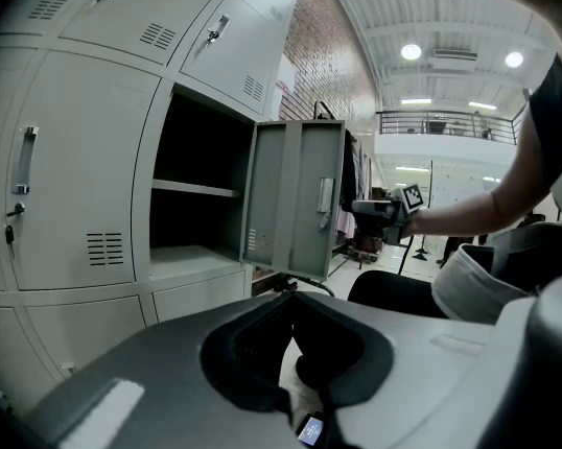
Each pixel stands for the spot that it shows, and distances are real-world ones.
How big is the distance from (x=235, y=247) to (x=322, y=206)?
329mm

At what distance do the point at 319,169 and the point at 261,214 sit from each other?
0.659 ft

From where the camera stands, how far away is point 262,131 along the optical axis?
0.427 meters

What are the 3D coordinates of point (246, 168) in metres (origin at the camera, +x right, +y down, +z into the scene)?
(-0.116, -0.181, 0.494)

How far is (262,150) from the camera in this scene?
17.10 inches

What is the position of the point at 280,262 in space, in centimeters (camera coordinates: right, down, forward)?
(-0.2, 10.7, 43.7)

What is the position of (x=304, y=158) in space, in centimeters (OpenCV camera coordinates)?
(6.1, -17.9, 39.8)

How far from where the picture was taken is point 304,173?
40.2 centimetres

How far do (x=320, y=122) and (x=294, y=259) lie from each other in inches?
14.99

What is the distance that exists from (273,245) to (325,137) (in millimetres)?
330

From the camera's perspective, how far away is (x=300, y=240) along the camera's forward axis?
0.418 metres

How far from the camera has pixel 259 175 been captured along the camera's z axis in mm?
443

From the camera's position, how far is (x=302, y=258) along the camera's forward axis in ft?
1.383

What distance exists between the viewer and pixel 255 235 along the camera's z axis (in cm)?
45.9

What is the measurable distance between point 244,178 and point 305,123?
0.816ft

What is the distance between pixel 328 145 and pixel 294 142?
0.094m

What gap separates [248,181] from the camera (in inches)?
17.66

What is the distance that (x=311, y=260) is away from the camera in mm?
412
